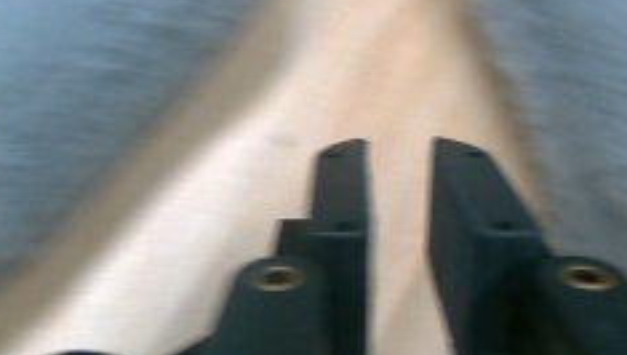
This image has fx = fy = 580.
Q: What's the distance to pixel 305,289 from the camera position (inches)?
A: 2.9 inches
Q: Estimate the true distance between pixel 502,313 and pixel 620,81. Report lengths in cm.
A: 8.1 centimetres
